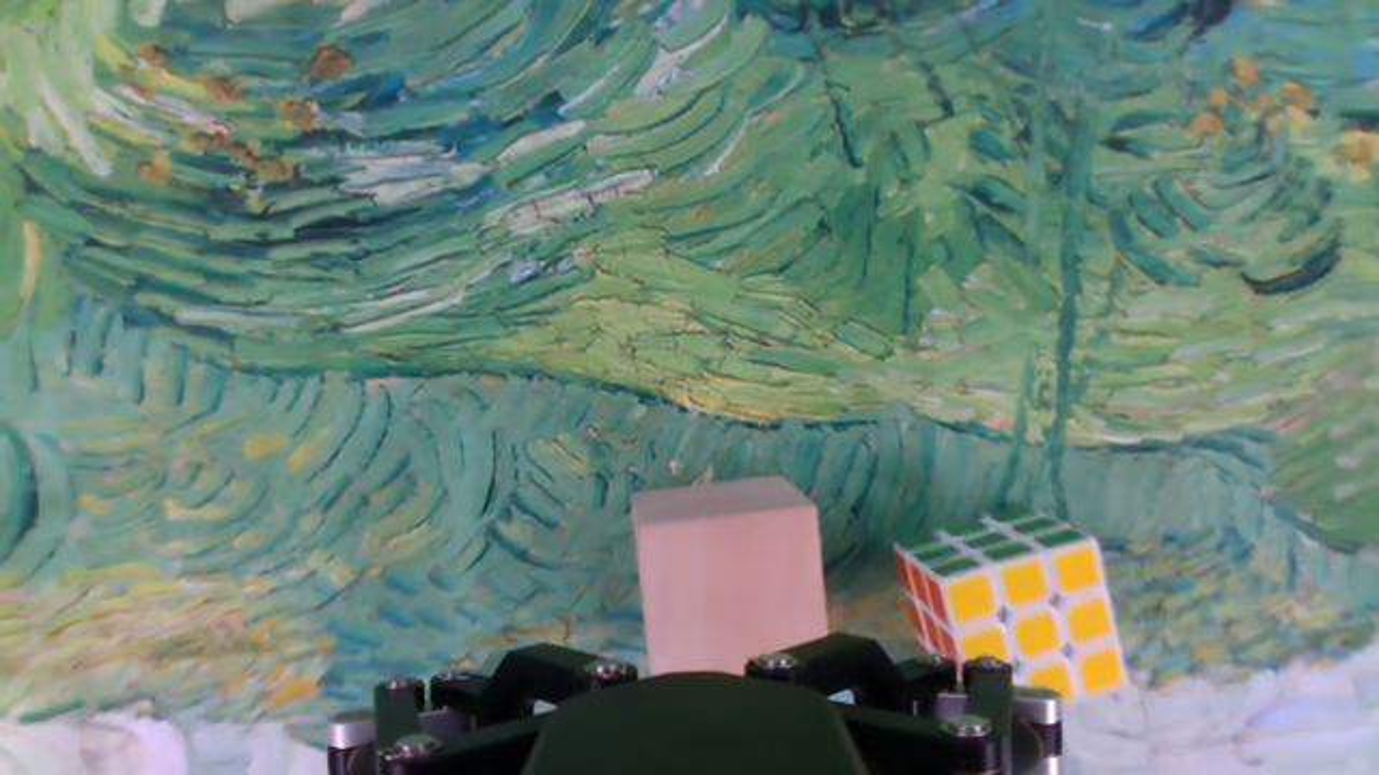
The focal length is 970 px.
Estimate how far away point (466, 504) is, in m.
0.36
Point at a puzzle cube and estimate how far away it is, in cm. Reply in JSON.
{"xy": [1003, 580], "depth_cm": 32.6}
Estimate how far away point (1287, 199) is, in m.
0.38
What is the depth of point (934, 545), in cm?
36.3
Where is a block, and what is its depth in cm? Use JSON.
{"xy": [729, 547], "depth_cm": 31.4}
